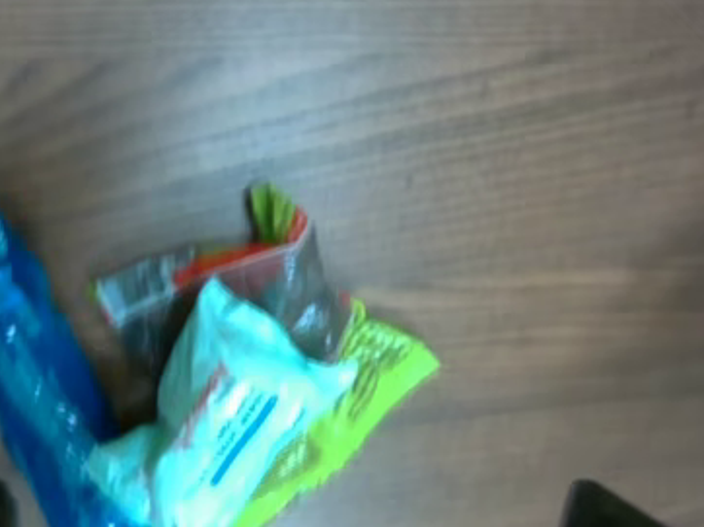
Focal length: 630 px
Starting above the green packet at (399, 364), does the gripper need to move right in the image to reach the blue packet at (53, 415)? -> no
After a 180-degree roll of the camera about its lens axis, is the blue packet at (53, 415) pictured to the left or right of the green packet at (399, 364)? -> right
